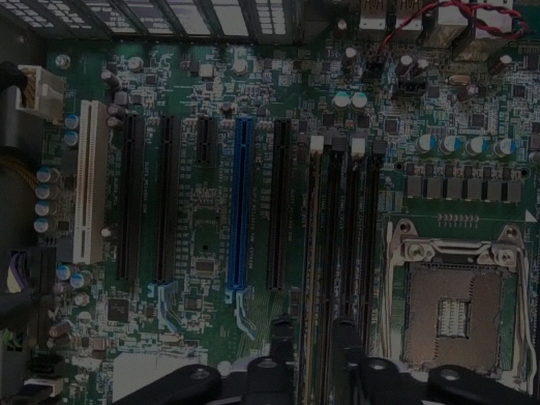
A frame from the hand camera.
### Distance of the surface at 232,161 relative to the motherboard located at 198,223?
Approximately 1.5 inches.

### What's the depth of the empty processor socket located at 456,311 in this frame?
Approximately 8.3 inches.

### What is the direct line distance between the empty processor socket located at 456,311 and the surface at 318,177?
Approximately 4.1 inches.

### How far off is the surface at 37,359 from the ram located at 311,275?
Approximately 6.2 inches.

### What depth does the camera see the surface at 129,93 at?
Approximately 9.0 inches.

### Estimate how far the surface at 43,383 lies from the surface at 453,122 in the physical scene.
Approximately 10.3 inches.

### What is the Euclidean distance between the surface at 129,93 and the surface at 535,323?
Approximately 9.9 inches.

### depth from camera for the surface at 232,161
Approximately 8.8 inches.

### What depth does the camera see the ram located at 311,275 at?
Approximately 8.4 inches.

